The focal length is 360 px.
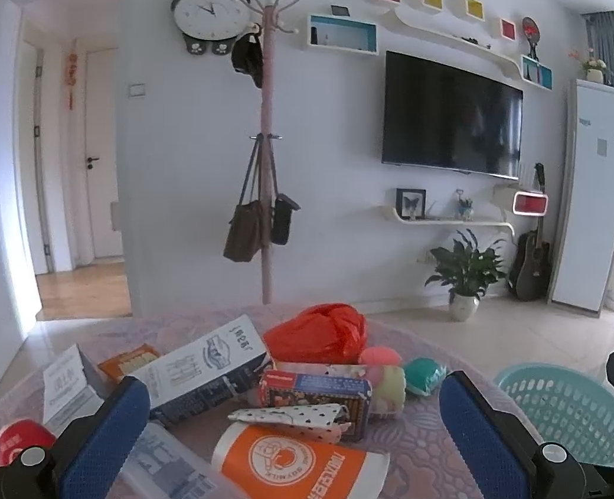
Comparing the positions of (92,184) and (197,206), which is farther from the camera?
(92,184)

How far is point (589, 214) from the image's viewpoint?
2046 mm

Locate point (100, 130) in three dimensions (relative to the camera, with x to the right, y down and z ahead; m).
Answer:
(-1.807, -1.090, 2.730)

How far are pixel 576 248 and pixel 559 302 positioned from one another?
435 mm

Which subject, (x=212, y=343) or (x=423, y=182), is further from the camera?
(x=423, y=182)

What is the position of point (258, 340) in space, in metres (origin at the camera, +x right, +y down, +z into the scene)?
(-0.041, 0.077, 0.299)

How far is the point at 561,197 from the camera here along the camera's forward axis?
2.366 m

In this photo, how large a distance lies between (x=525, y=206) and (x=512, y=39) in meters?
1.195

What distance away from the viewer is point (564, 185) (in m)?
2.272

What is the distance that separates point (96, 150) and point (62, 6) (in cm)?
145.8

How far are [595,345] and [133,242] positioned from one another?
2.826m

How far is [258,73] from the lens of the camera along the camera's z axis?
1466mm

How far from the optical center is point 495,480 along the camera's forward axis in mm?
64

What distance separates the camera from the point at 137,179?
1.630 meters

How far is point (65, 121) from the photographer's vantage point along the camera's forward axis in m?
2.547

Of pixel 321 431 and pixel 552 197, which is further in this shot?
pixel 552 197

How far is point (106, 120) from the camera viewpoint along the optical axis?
2723mm

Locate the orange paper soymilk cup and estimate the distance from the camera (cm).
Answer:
(303, 483), 19.6 cm
